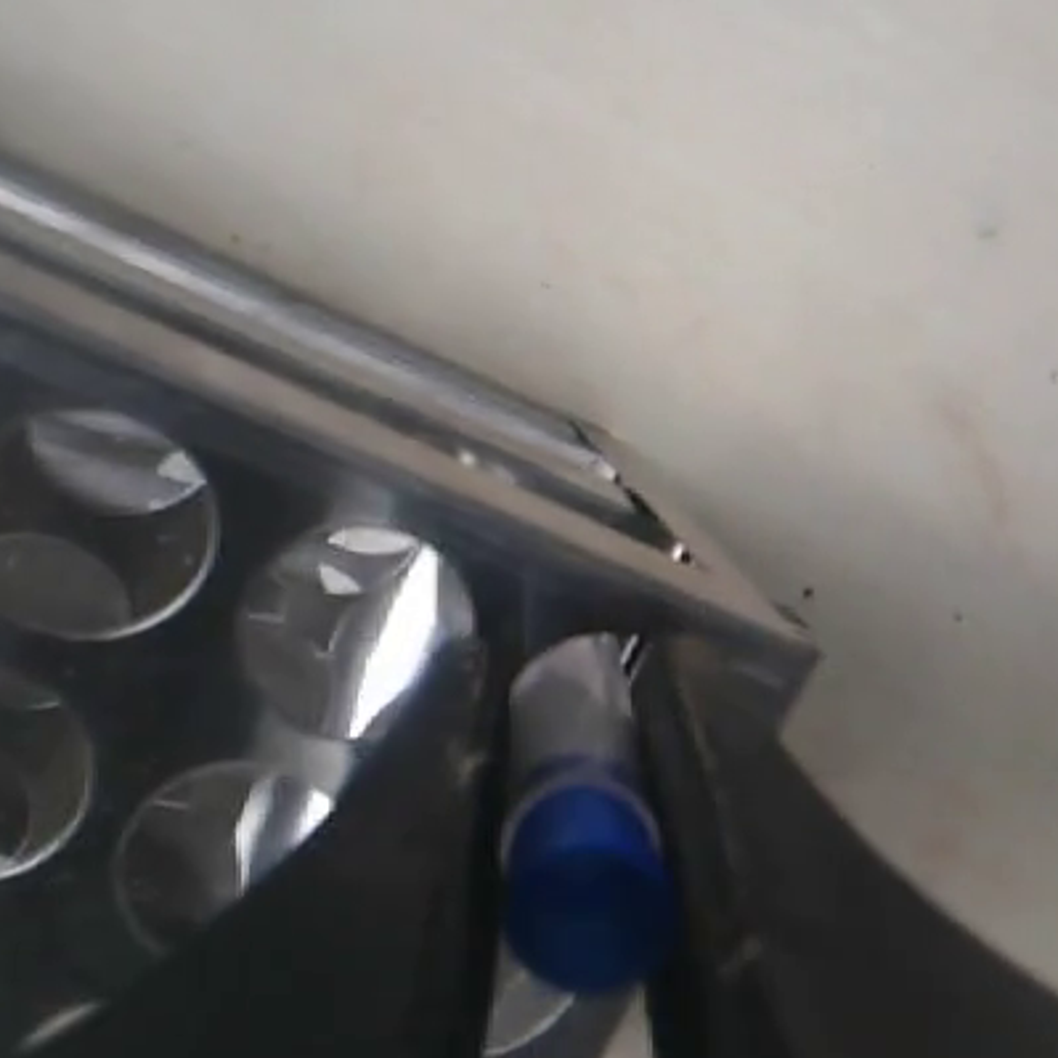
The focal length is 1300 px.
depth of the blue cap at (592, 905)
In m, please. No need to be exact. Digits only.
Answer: 0.09
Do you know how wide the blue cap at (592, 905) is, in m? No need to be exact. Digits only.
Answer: 0.01
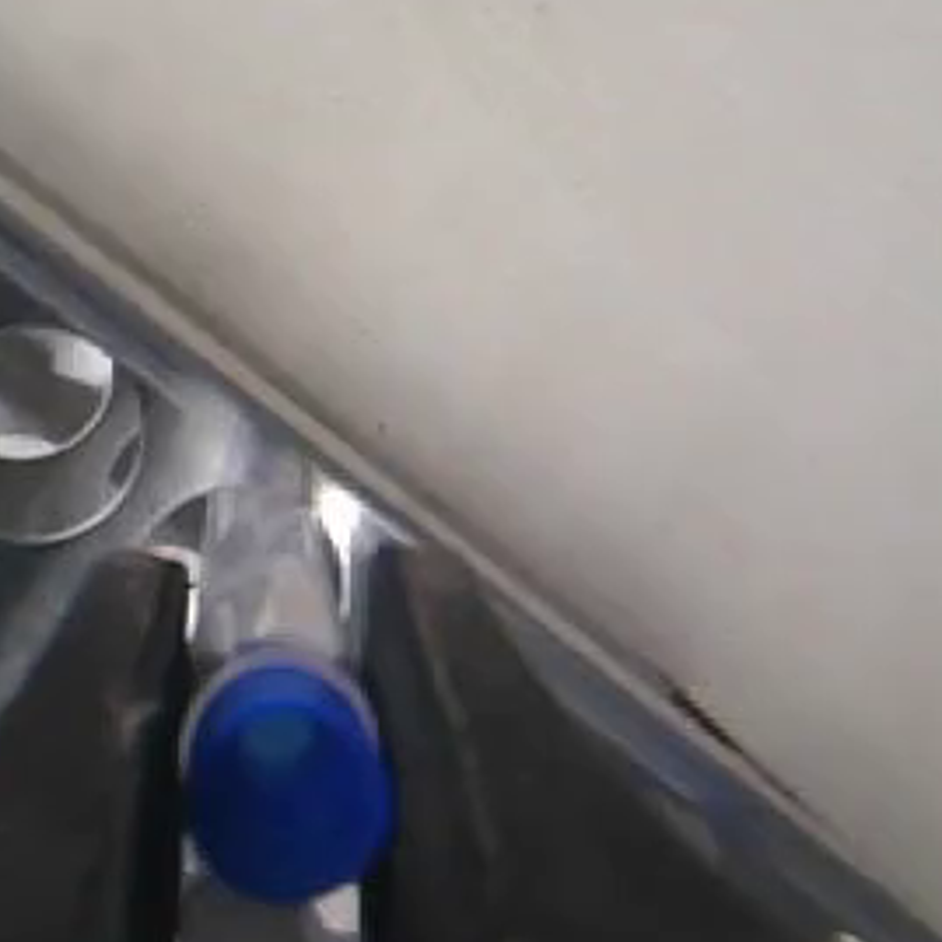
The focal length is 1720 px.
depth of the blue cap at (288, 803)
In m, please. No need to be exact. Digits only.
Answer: 0.10
